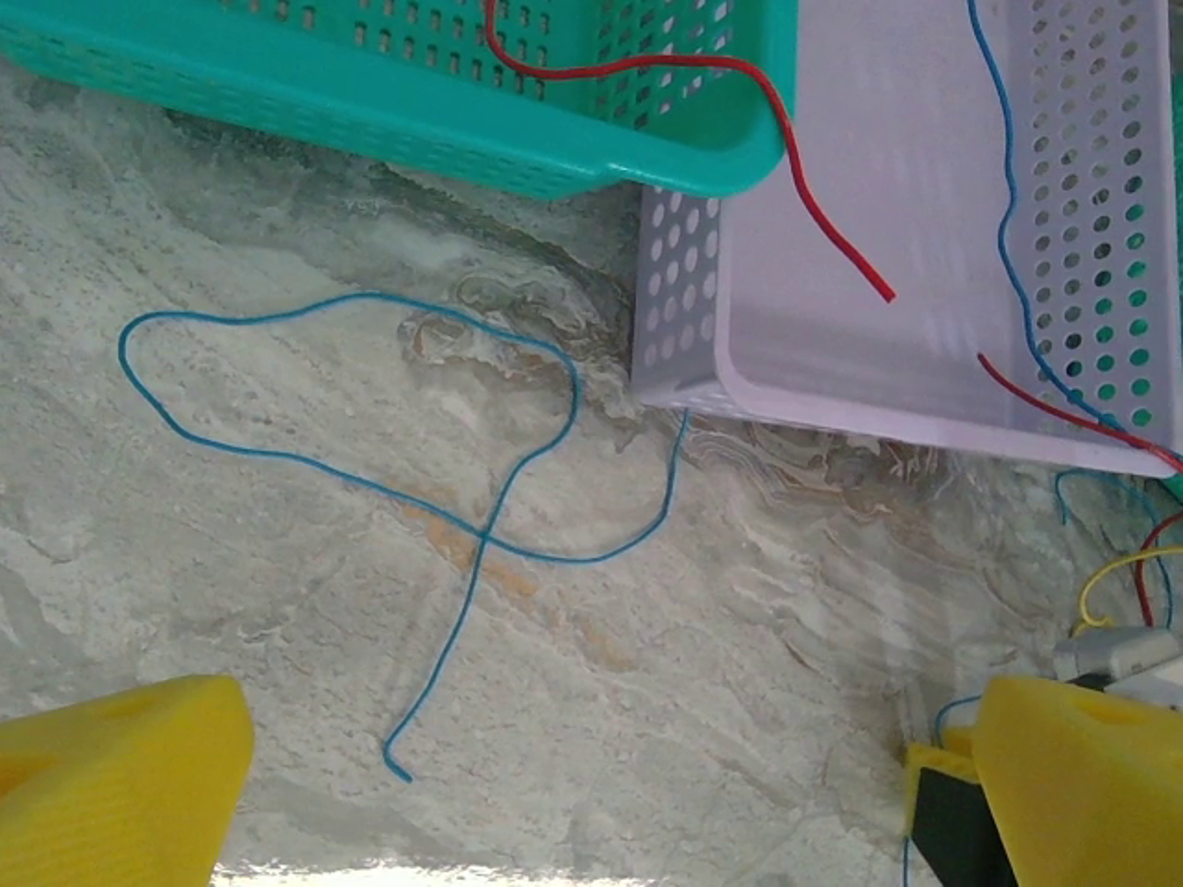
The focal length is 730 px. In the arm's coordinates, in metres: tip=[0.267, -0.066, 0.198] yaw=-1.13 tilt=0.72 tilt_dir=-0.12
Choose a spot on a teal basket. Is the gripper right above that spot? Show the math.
Teal basket: at (396, 82)
Spot straight below the gripper: (396, 612)
Offset right in the picture ~ -0.021 m
Offset up in the picture ~ 0.131 m
Picture right, in the arm's axes = (cos(yaw), sin(yaw)) = (cos(-1.13), sin(-1.13)) = (0.427, -0.904)
Picture up, in the arm's axes = (-sin(yaw), cos(yaw)) = (0.904, 0.427)
Move = offset right * picture right + offset up * picture up = -0.021 * (0.427, -0.904) + 0.131 * (0.904, 0.427) = (0.109, 0.075) m
New position = tip + move = (0.267, -0.066) + (0.109, 0.075) = (0.376, 0.009) m
Distance to move = sqrt(0.109**2 + 0.075**2) = 0.132 m
Lined up (within 0.02 m)? 0.132 >= 0.02, so no
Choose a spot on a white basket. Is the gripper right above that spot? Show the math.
White basket: at (762, 328)
Spot straight below the gripper: (396, 612)
Offset right in the picture ~ 0.160 m
Offset up in the picture ~ 0.123 m
Picture right, in the arm's axes = (cos(yaw), sin(yaw)) = (cos(-1.13), sin(-1.13)) = (0.427, -0.904)
Picture up, in the arm's axes = (-sin(yaw), cos(yaw)) = (0.904, 0.427)
Move = offset right * picture right + offset up * picture up = 0.160 * (0.427, -0.904) + 0.123 * (0.904, 0.427) = (0.180, -0.092) m
New position = tip + move = (0.267, -0.066) + (0.180, -0.092) = (0.447, -0.158) m
Distance to move = sqrt(0.180**2 + (-0.092)**2) = 0.202 m
Lined up (within 0.02 m)? 0.202 >= 0.02, so no
